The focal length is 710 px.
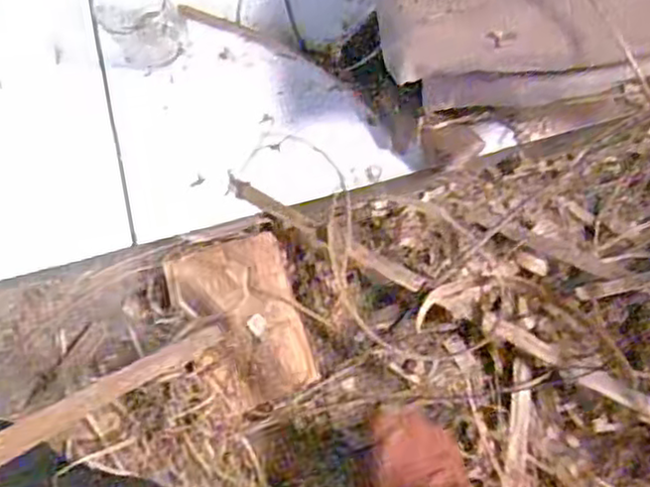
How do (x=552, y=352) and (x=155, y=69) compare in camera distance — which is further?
(x=155, y=69)

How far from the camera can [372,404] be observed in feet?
2.359

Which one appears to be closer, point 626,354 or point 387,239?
point 626,354

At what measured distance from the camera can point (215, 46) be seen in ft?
2.475

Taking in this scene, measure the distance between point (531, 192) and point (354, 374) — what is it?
26.2 cm

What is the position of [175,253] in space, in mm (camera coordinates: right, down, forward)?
(-150, 9, 741)

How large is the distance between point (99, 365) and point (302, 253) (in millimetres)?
232

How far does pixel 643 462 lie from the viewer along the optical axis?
24.78 inches

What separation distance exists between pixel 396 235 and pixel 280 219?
12.2 cm

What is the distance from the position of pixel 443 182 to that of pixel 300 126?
160 millimetres

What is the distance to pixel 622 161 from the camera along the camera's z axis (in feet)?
2.331

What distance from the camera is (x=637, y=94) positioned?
0.683 metres

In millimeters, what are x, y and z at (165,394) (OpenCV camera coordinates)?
(-152, 144, 709)

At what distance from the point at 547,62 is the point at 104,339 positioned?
508 mm

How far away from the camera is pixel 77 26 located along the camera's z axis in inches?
30.50

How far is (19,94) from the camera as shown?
2.546ft

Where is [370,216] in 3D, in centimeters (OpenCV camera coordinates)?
(4.9, -2.9, 74.8)

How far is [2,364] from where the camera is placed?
759 millimetres

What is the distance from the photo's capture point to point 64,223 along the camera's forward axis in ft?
2.457

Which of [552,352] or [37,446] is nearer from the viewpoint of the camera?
[552,352]

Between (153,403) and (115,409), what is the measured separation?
43mm
